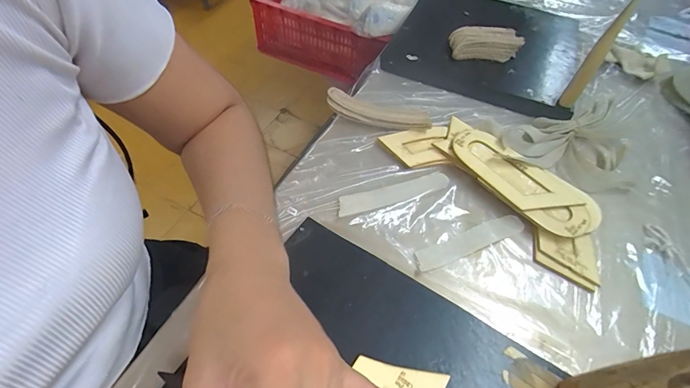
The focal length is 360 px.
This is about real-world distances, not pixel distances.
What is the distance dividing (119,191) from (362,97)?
388mm

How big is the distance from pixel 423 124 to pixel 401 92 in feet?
0.310

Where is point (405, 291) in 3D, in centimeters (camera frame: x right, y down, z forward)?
(5.7, 9.3, 34.6)

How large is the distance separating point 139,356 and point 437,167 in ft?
1.243

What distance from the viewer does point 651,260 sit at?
406 mm

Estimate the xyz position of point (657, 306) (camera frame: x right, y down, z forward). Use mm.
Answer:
(322, 116, 375)

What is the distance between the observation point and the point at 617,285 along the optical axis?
386 mm

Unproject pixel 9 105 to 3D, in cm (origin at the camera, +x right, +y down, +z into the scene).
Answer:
(-15.8, -4.2, 17.1)

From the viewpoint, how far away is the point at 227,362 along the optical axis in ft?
0.527

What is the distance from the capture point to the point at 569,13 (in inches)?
28.74

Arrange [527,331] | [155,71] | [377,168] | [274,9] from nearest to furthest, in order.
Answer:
1. [155,71]
2. [527,331]
3. [377,168]
4. [274,9]

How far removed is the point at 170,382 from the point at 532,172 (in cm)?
43.2

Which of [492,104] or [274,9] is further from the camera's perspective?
[274,9]

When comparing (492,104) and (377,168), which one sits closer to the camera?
(377,168)

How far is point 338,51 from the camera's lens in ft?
3.509

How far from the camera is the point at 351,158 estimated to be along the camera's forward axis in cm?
47.1

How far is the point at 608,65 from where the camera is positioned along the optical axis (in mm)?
612

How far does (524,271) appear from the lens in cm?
39.0

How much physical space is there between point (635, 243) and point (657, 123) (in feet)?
0.851

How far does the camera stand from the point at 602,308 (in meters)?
0.369

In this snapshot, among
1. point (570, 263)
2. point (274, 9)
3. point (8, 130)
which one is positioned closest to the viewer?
point (8, 130)

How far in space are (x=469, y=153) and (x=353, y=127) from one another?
0.158 meters

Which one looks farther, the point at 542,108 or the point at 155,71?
the point at 542,108
